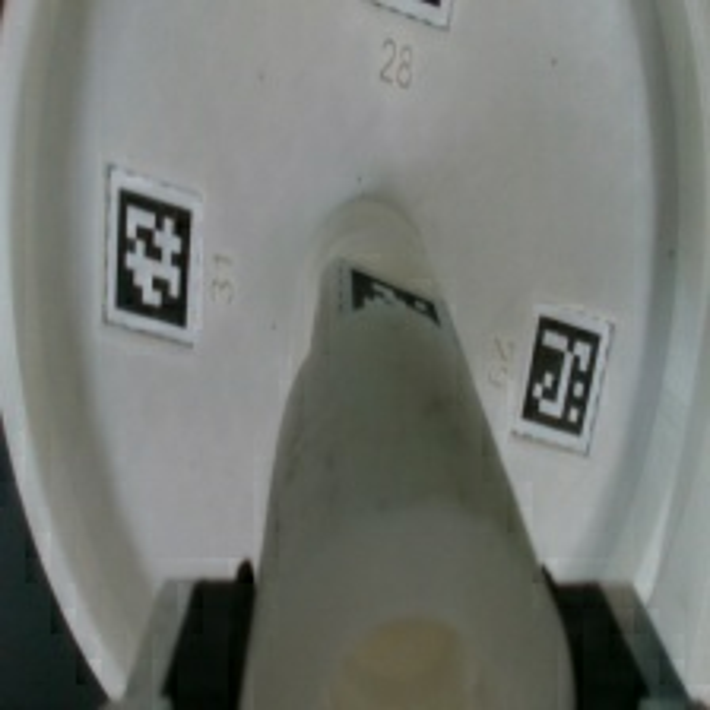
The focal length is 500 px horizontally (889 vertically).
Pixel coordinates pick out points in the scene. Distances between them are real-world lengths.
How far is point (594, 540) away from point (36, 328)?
173 millimetres

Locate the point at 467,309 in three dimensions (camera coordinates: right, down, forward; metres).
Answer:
(0.032, -0.007, 0.150)

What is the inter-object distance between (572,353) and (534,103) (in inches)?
1.77

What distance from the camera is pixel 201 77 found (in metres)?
0.135

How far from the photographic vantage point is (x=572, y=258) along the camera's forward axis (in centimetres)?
14.9

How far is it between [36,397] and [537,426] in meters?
0.148

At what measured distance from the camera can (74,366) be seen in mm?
146

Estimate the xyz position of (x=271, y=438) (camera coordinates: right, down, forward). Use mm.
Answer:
(-28, 16, 155)

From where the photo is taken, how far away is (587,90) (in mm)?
141

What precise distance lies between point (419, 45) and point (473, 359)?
54 mm

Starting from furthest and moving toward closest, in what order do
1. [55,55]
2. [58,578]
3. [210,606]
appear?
[58,578], [55,55], [210,606]

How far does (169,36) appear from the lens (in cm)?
13.2

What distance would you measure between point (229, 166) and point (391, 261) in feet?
0.156

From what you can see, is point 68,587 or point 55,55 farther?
point 68,587

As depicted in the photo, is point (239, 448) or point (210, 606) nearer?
point (210, 606)

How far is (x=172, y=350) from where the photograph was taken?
0.148m

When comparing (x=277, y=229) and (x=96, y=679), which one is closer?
(x=277, y=229)

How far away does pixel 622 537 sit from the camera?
0.162 m

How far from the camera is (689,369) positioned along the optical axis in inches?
5.86

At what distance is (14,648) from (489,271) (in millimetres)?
169

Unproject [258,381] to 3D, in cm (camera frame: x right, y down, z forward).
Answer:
(-3.1, 0.6, 15.1)

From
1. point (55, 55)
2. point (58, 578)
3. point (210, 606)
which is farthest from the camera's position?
point (58, 578)

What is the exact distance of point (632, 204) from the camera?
147 mm
